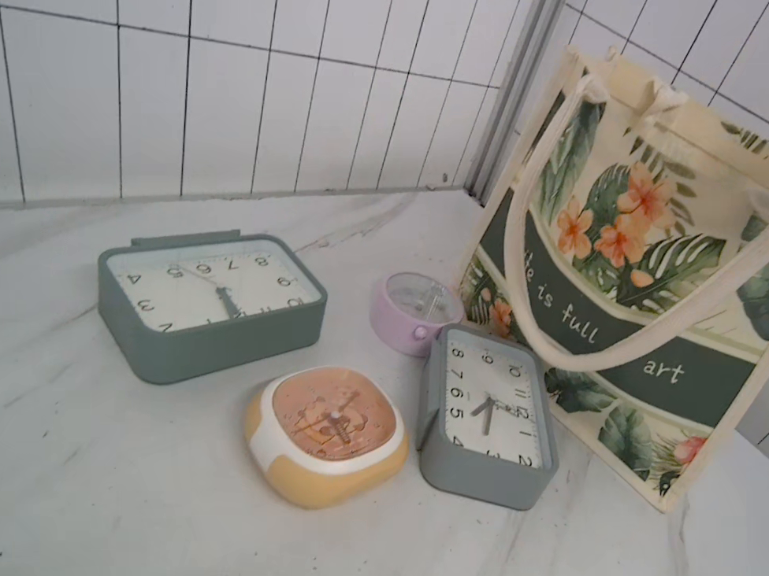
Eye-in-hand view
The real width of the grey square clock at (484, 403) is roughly 4 in.
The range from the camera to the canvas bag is 15 in.
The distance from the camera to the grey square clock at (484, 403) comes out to 16 in.
